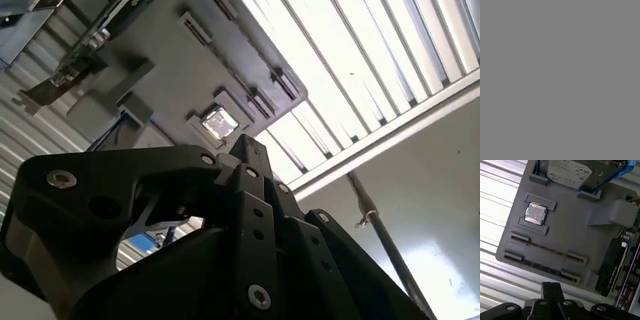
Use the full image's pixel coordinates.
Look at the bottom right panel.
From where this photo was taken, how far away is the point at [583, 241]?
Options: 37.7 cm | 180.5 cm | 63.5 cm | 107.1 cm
37.7 cm
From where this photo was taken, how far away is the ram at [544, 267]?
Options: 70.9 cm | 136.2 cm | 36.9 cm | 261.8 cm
36.9 cm
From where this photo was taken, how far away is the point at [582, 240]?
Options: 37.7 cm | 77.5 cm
37.7 cm
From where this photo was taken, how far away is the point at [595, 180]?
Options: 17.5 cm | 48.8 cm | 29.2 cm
29.2 cm
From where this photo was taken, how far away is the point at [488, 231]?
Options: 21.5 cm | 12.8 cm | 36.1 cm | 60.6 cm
36.1 cm
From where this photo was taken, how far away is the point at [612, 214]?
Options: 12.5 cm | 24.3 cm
24.3 cm
